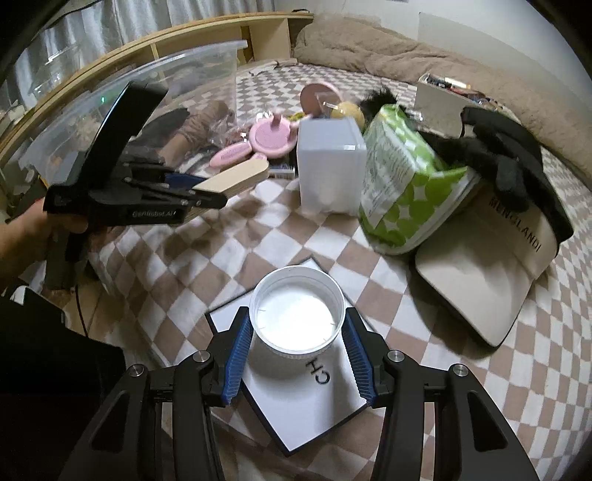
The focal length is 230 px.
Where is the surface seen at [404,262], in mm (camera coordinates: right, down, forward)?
(112, 7, 219)

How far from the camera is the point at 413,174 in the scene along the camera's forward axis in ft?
0.576

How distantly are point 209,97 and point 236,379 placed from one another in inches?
15.76

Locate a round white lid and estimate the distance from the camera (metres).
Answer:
(298,320), 0.120 metres

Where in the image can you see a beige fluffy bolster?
[389,52]

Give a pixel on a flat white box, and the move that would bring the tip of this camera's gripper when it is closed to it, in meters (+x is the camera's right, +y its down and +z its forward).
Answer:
[315, 403], offset (0.009, 0.049, -0.018)

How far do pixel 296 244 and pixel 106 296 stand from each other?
25.8 cm

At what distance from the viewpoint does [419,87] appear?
14.80 inches

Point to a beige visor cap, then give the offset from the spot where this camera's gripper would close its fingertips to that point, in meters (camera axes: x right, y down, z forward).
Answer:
[492,266], offset (0.176, -0.026, 0.022)

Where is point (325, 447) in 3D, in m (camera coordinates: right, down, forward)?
(0.021, 0.143, 0.125)

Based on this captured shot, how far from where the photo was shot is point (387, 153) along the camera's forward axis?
210 millimetres

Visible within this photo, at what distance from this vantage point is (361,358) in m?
0.083

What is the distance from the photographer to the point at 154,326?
0.193 meters

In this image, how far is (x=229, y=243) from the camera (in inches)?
9.56

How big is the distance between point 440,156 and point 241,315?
21.6 cm

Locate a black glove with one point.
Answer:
(496,159)

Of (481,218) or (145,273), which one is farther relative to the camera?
(145,273)

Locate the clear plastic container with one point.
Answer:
(207,73)

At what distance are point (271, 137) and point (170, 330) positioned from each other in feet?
0.923

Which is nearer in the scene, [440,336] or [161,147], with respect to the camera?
[440,336]

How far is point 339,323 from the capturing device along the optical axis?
11.3 centimetres

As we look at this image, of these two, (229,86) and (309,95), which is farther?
(309,95)

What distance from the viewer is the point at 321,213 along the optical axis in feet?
0.870
